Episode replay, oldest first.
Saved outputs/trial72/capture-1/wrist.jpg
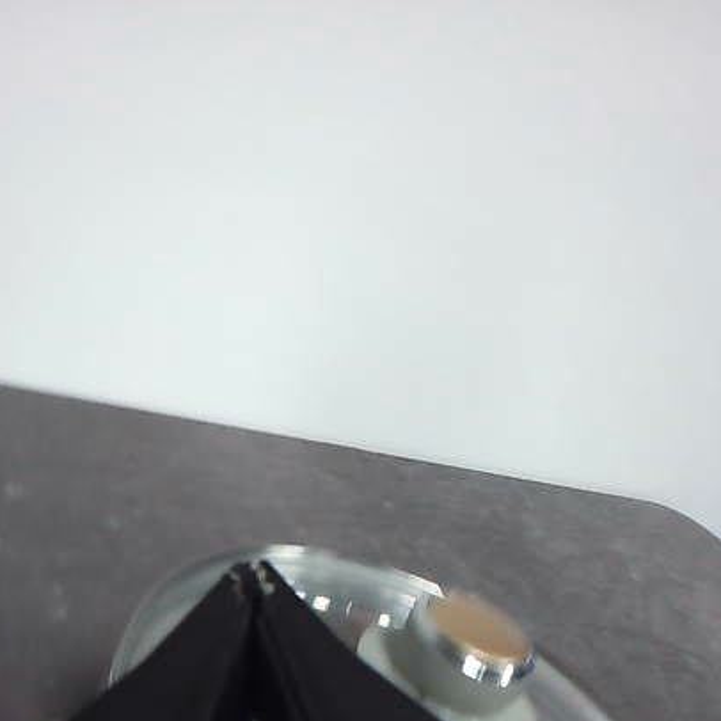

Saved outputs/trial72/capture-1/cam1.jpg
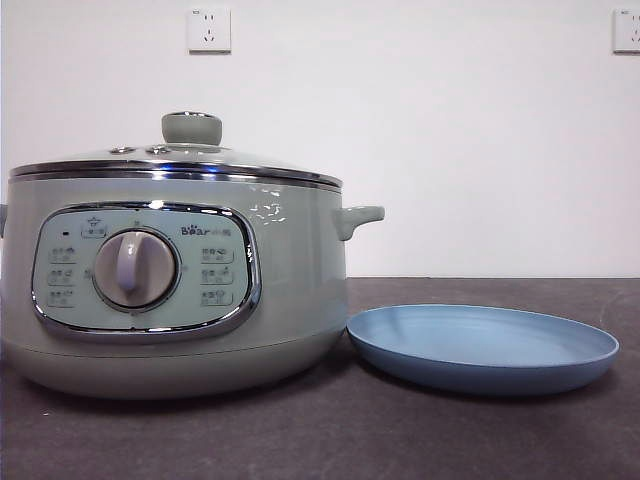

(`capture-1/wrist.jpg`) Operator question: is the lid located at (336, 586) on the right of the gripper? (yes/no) Yes
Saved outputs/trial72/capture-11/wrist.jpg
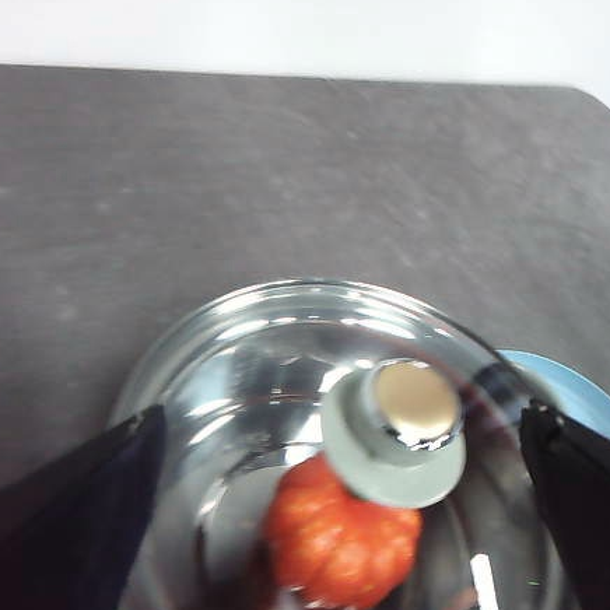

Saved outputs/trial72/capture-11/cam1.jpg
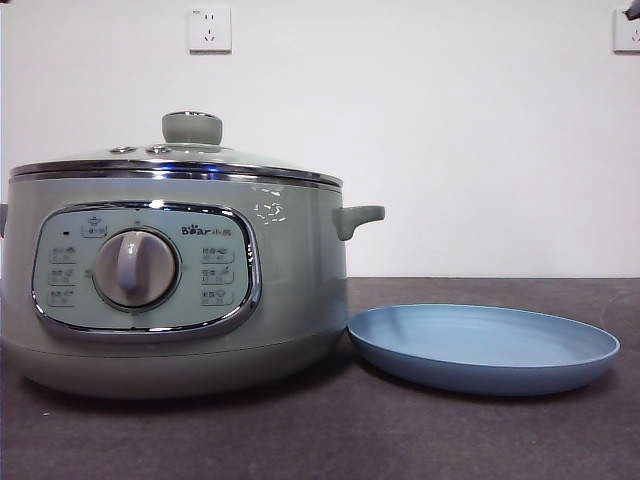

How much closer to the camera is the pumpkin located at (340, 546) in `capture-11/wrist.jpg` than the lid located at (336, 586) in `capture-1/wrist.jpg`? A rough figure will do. 105 mm
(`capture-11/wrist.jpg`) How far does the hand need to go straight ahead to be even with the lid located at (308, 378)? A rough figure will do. About 228 mm
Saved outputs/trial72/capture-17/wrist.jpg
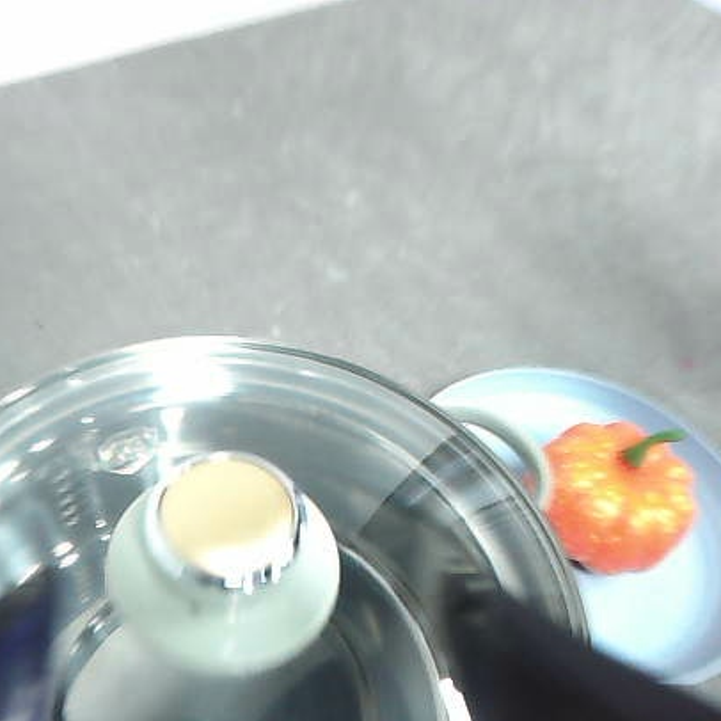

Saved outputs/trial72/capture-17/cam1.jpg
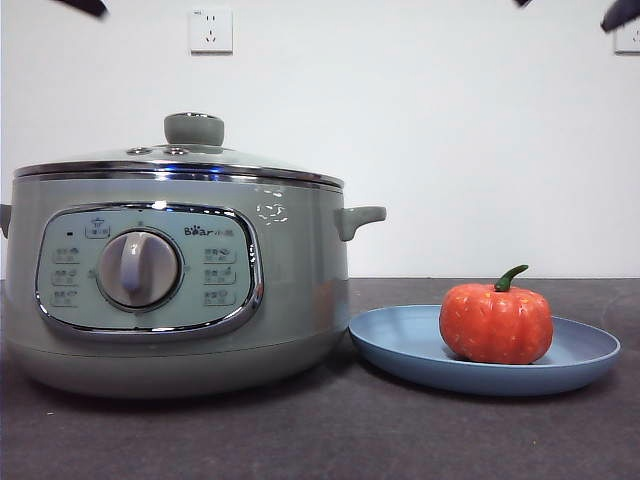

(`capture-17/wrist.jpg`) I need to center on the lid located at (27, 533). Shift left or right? Left
